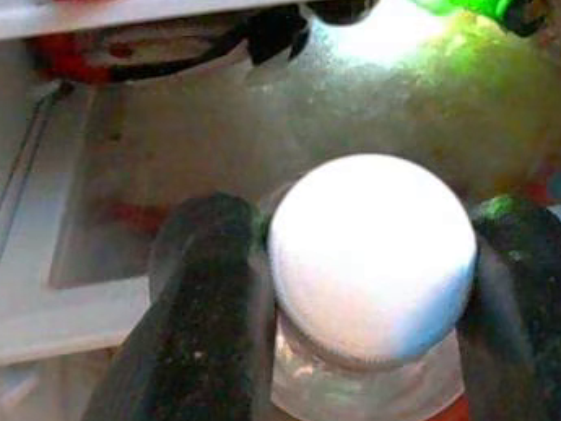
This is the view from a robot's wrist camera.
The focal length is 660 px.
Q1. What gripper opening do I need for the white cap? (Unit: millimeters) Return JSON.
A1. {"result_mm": 27}

